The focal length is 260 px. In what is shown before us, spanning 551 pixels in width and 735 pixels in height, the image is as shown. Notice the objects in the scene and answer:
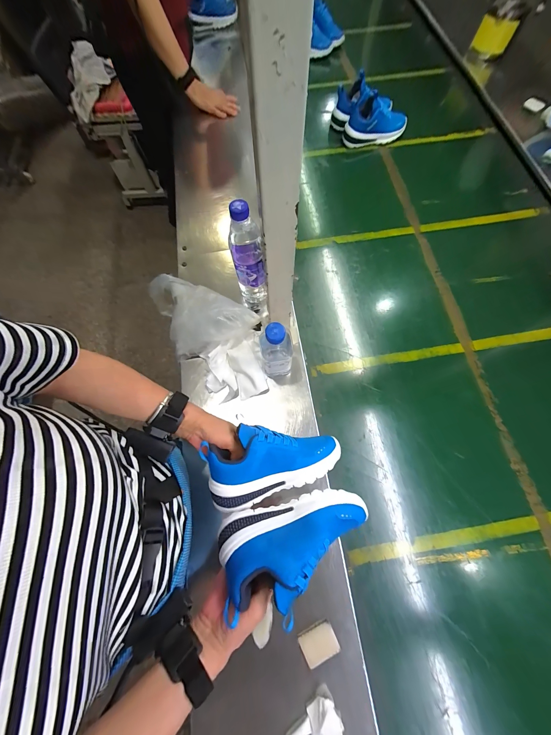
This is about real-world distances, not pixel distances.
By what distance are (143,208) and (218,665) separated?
193.3cm

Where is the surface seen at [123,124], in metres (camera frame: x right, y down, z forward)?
(-0.660, -1.058, 1.125)

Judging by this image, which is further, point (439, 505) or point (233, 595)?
point (439, 505)

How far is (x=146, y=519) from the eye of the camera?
319 millimetres

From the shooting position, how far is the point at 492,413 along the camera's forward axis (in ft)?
1.750

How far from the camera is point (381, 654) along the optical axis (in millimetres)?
425

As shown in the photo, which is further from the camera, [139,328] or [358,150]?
[139,328]

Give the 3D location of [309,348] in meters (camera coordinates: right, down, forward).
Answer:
(0.078, -0.043, 0.596)

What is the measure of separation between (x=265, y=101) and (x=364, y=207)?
0.910m

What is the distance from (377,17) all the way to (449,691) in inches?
97.30

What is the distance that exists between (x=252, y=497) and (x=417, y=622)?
1.208 feet

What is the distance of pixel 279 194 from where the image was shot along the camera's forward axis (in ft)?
0.846

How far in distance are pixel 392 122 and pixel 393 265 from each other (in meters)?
0.476

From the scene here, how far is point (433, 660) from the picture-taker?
0.413 m

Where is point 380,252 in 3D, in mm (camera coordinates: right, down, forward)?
(271, -299, 670)

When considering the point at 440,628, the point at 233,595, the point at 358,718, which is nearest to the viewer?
the point at 233,595

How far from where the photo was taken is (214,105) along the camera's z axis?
0.831 metres

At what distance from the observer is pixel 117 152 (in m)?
1.261

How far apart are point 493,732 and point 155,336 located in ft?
5.016

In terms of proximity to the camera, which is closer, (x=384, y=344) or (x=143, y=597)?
(x=143, y=597)

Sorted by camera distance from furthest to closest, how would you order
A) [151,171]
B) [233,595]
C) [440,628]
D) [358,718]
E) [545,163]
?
1. [151,171]
2. [545,163]
3. [440,628]
4. [358,718]
5. [233,595]

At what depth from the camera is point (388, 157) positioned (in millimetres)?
823

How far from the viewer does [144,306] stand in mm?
1347
